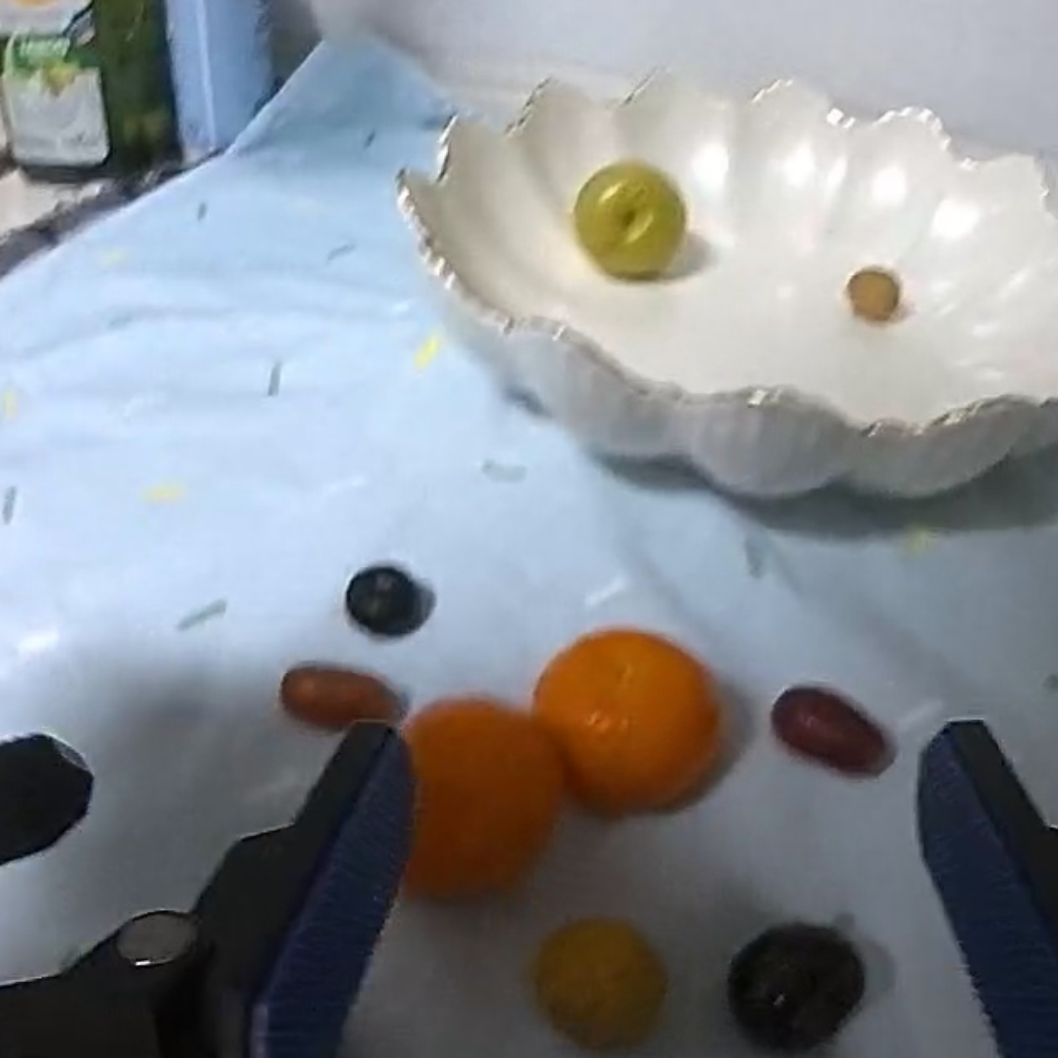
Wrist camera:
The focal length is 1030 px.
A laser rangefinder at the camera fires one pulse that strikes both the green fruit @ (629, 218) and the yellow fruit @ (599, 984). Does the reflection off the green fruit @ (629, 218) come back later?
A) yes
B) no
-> A
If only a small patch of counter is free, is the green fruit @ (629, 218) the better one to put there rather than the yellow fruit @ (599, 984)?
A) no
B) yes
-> A
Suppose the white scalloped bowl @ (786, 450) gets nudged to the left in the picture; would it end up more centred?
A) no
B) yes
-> B
